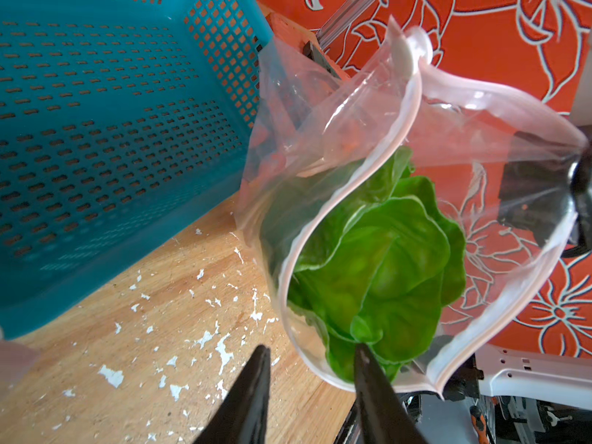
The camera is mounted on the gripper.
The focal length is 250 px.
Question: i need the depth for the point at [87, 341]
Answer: about 206 mm

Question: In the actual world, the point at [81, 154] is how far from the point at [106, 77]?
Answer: about 88 mm

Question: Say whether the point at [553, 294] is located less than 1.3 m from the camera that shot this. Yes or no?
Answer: yes

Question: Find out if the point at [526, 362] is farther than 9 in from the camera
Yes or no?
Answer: yes

